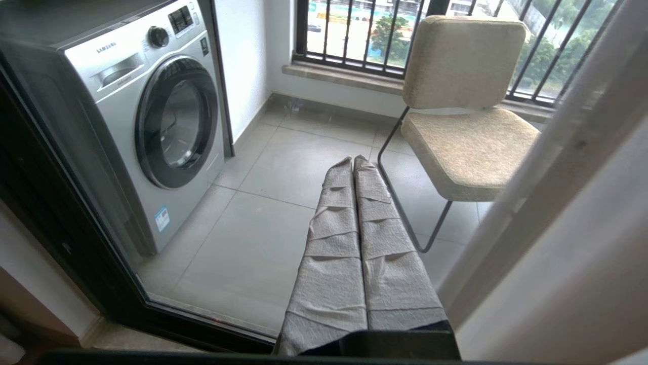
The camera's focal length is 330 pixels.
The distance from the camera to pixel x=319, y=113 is 205cm.
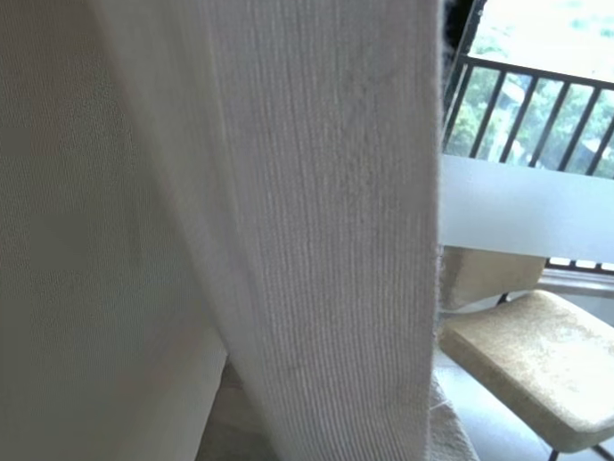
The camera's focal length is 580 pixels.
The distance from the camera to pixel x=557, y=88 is 222cm.
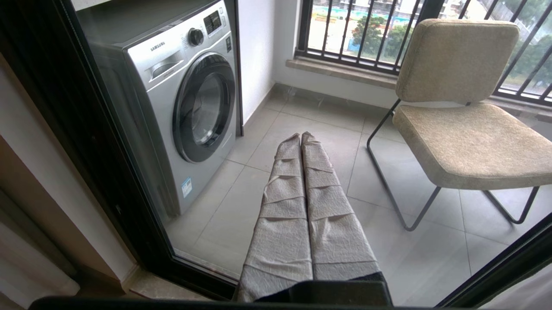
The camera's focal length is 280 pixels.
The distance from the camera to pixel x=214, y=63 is 112cm.
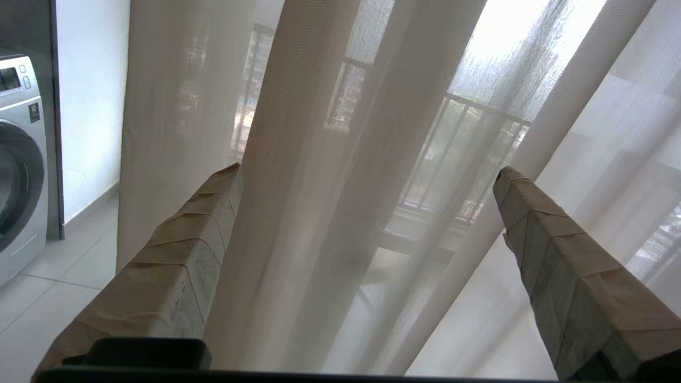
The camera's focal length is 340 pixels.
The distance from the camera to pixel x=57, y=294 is 130cm.
